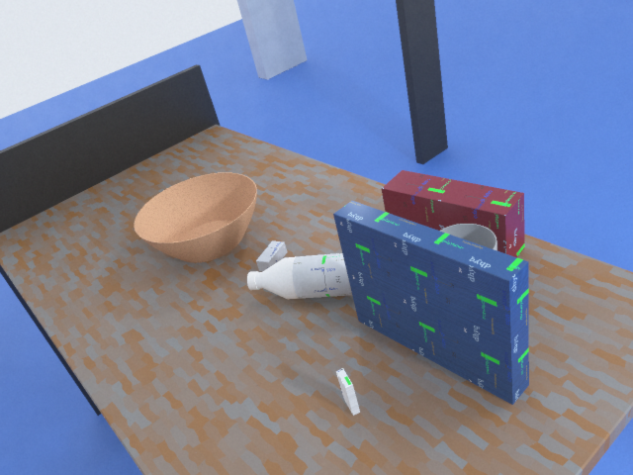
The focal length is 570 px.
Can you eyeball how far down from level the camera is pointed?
34°
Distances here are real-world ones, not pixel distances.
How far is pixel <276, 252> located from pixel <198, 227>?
24.9 cm
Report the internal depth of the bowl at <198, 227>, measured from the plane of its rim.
8.3 cm
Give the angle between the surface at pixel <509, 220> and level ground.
90°
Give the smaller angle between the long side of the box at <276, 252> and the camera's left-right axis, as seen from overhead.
64°
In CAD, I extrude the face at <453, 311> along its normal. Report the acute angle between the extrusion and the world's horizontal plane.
0°
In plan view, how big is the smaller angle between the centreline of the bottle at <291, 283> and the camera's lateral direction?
9°
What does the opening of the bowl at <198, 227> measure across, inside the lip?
23.6 cm
